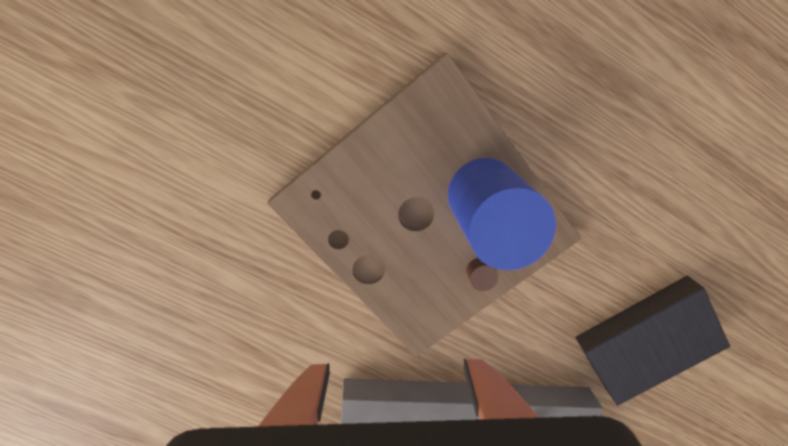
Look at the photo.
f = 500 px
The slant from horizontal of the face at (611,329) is 90 degrees.
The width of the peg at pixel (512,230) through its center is 0.04 metres.
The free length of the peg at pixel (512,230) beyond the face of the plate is 0.06 metres.
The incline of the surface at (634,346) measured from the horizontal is 0 degrees.
